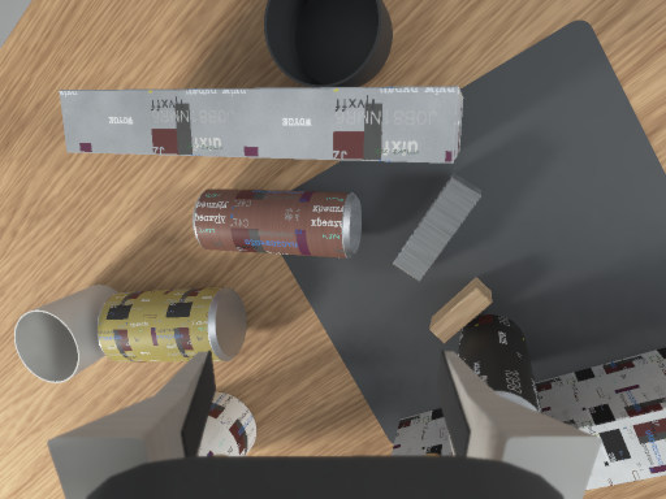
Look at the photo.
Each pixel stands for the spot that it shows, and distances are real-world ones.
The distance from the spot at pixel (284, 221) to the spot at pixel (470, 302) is 16 centimetres.
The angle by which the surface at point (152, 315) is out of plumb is 52 degrees.
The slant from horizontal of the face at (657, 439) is 0 degrees.
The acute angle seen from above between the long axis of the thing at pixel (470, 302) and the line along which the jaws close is 49 degrees.
